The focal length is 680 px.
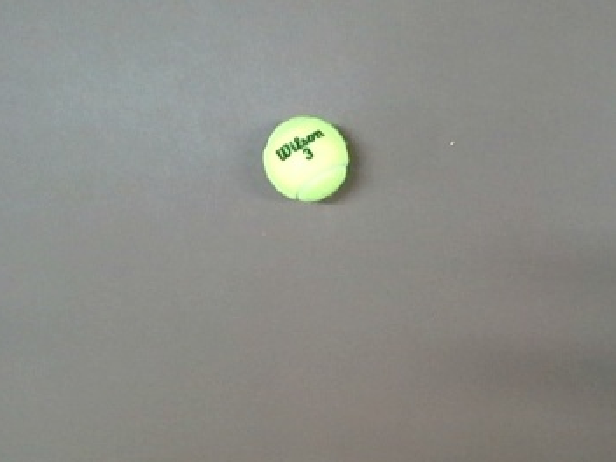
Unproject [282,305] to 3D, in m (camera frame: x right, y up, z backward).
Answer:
(-0.022, -0.068, -0.621)

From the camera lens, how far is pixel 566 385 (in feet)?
1.922

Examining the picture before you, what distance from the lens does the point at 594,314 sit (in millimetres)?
576

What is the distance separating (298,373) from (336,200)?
6.43 inches

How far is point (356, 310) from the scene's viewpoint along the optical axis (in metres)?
0.610

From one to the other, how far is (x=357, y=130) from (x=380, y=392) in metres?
0.237

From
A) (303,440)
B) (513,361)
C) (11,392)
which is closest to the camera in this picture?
(513,361)

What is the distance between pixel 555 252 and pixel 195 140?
13.07 inches

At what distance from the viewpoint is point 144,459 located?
0.656 m

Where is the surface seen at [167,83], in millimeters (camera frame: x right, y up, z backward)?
(-119, 127, -618)

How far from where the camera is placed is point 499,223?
0.583 m

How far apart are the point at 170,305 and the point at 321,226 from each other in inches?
6.20

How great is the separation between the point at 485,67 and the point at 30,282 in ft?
1.487

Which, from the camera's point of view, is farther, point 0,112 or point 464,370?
point 0,112

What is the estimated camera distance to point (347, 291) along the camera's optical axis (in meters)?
0.610

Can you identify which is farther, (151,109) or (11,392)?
(11,392)

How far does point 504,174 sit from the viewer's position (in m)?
0.578

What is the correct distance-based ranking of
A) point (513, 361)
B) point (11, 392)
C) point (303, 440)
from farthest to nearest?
point (11, 392) > point (303, 440) > point (513, 361)

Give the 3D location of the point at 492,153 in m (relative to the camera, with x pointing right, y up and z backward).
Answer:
(0.160, 0.067, -0.578)

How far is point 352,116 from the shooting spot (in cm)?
59.5

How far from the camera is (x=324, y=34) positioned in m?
0.593

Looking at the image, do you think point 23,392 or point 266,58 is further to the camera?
point 23,392

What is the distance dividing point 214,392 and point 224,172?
20.4cm
